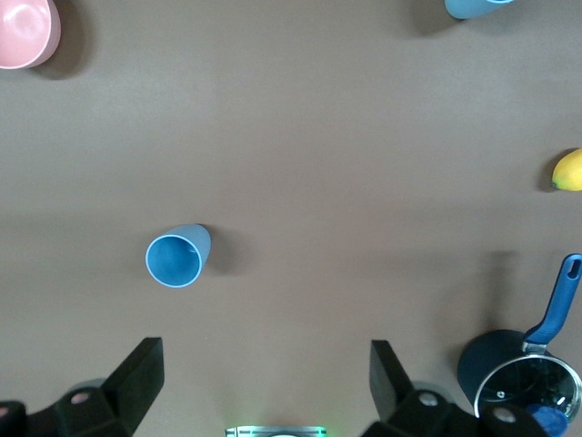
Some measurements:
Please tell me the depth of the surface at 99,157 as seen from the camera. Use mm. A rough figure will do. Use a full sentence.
The surface at 99,157 has a depth from the camera of 556 millimetres.

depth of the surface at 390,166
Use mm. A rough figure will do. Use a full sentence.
From the viewpoint of this photo, the surface at 390,166 is 553 millimetres away.

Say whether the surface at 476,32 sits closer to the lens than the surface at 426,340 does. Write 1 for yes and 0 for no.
1

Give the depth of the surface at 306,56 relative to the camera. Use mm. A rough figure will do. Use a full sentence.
The camera is separated from the surface at 306,56 by 516 millimetres.

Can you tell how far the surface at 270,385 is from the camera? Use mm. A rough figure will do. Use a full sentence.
The z-distance from the camera to the surface at 270,385 is 657 millimetres.

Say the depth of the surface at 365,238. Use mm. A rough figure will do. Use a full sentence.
The camera is separated from the surface at 365,238 by 582 millimetres.

